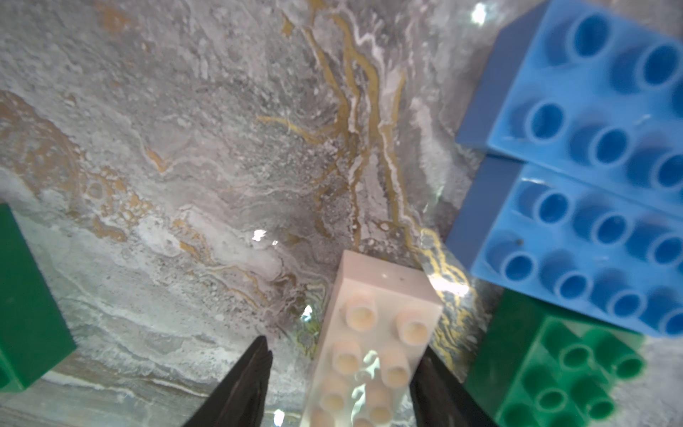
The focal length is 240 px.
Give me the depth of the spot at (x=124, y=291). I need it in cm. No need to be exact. 10 centimetres.
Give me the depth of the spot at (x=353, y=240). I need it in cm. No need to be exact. 9 centimetres.
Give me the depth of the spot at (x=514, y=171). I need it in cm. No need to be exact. 6 centimetres.
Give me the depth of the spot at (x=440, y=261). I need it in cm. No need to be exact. 9 centimetres.
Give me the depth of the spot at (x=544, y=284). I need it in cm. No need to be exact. 7 centimetres.
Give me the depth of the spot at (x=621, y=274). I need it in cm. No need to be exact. 7 centimetres.
